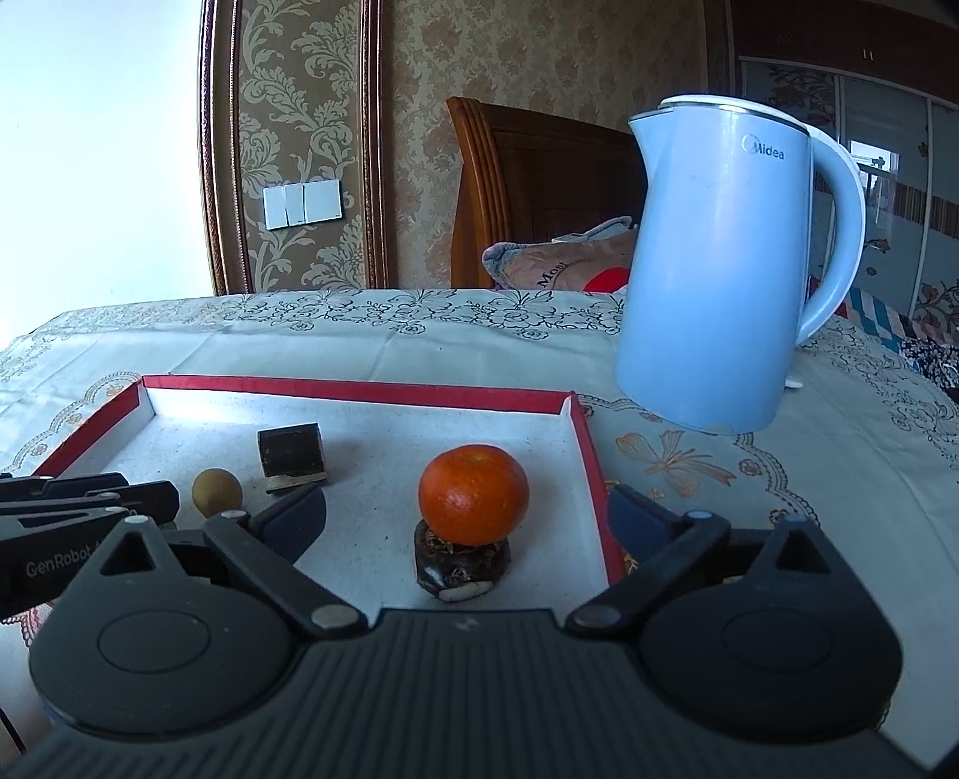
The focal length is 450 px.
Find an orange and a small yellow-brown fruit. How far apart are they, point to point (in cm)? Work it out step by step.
Orange: at (474, 491), depth: about 16.1 cm
Small yellow-brown fruit: at (217, 491), depth: about 18.9 cm
Difference across the image: about 12.4 cm
Depth difference = 18.9 - 16.1 = 2.8 cm
Straight-line distance = sqrt(difference across the image^2 + depth difference^2) = sqrt(12.4^2 + 2.8^2) = 12.7 cm
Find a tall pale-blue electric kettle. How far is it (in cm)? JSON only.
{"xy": [717, 314], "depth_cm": 26.4}
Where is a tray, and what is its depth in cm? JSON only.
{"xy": [171, 428], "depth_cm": 27.7}
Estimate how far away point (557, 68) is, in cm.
123.4
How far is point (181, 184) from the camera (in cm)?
69.5
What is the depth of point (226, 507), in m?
0.19
